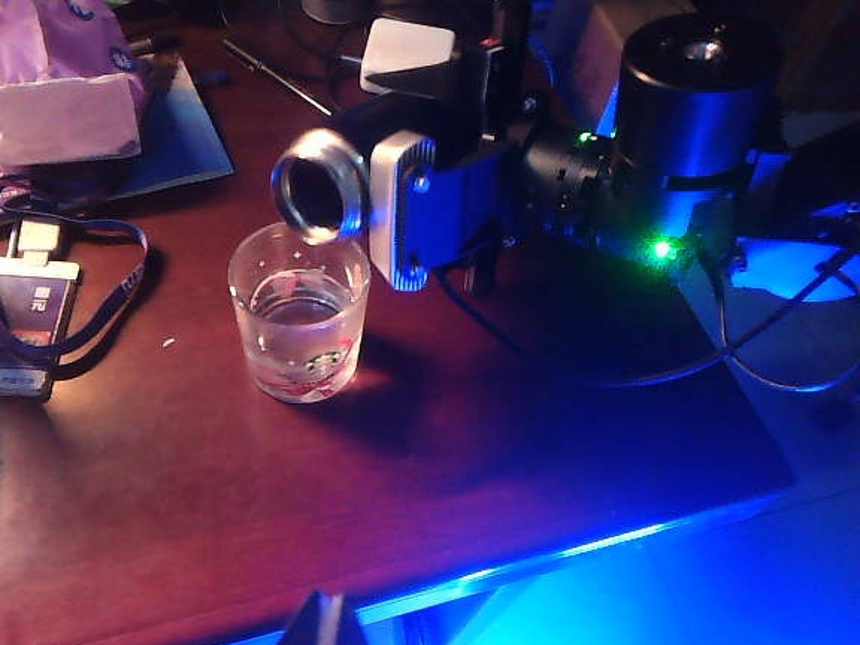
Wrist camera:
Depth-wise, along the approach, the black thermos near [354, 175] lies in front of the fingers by 25 cm.
